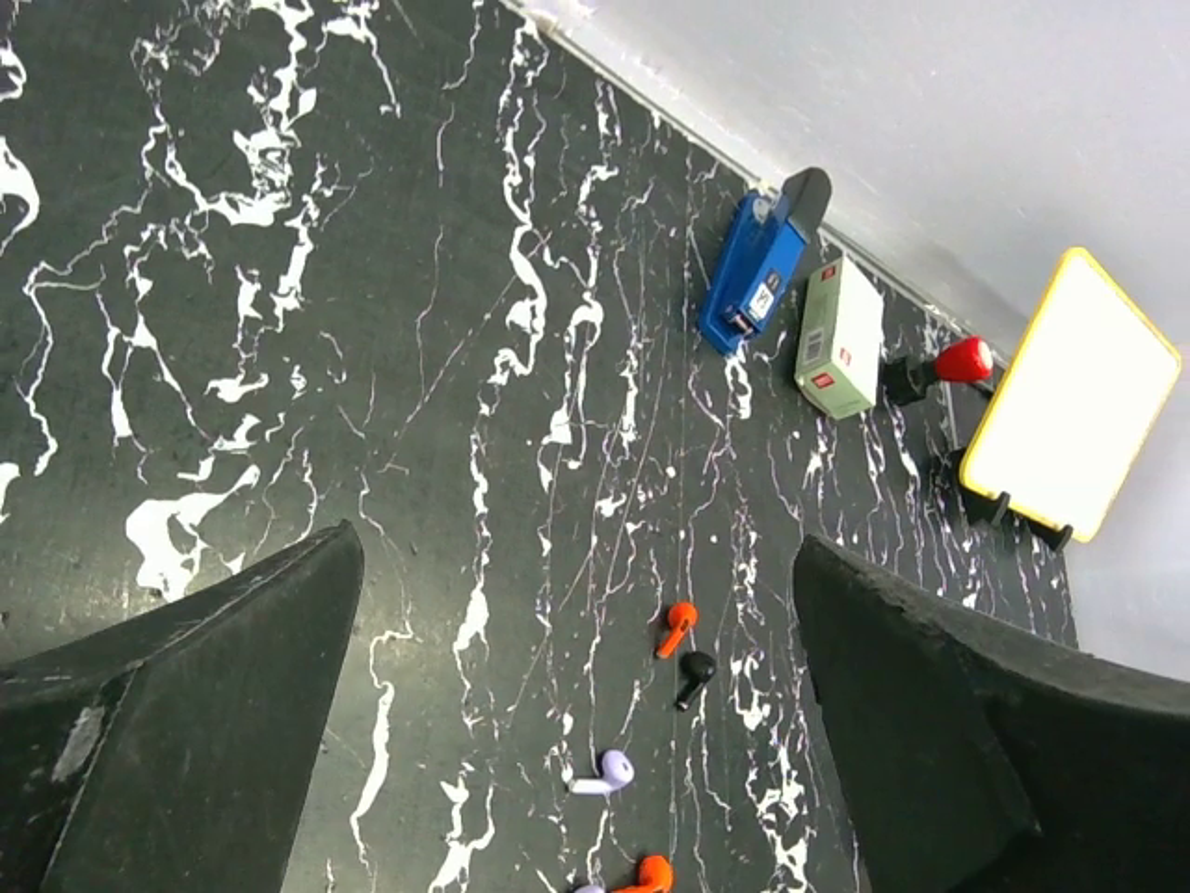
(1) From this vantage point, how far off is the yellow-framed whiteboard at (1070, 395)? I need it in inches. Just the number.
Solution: 25.3
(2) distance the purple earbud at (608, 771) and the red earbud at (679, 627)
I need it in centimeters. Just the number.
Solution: 8.1
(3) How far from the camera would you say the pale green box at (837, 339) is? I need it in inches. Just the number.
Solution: 19.8
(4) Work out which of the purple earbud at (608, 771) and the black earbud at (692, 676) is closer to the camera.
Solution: purple earbud
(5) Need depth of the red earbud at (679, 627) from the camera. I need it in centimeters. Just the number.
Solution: 38.1
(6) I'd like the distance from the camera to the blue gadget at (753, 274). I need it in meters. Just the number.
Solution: 0.462
